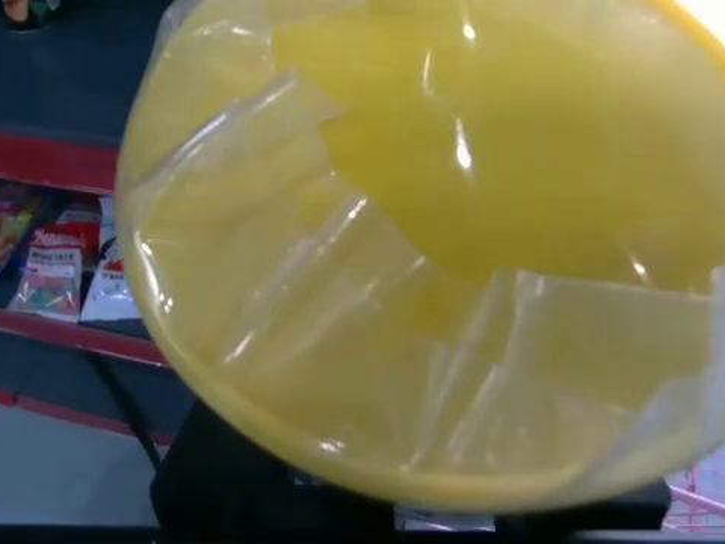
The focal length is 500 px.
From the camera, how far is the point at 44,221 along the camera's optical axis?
2.862 ft

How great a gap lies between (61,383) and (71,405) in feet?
0.218

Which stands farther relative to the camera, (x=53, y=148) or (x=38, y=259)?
(x=38, y=259)

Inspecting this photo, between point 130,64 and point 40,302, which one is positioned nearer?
point 130,64

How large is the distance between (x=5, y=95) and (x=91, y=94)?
8.1cm

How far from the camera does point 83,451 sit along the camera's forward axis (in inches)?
44.04

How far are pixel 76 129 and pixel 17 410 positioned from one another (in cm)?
107.7

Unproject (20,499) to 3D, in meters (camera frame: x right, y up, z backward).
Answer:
(-0.759, -0.506, -1.075)

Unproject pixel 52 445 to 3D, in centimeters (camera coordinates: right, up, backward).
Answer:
(-72.1, -40.3, -112.9)

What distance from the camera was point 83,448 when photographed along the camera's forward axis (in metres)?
1.122

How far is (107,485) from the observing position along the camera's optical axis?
1.083 m

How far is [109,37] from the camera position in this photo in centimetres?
48.8

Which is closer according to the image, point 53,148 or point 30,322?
point 53,148

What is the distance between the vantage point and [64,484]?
1.086 metres

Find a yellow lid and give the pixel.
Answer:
(464, 241)

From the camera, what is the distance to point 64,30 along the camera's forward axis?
0.498m

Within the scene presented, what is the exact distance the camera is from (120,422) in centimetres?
110.0

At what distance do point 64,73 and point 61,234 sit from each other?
45.0 centimetres
